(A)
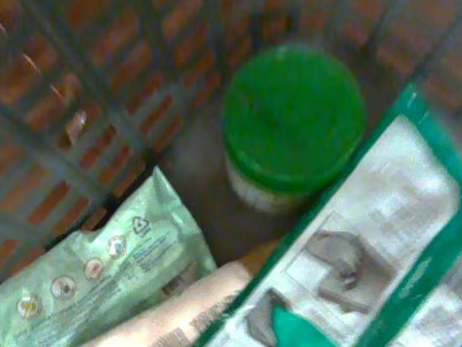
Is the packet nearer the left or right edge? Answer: Left.
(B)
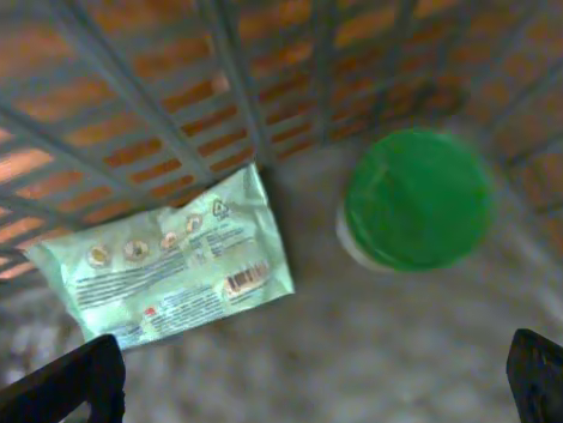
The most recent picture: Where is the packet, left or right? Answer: Left.
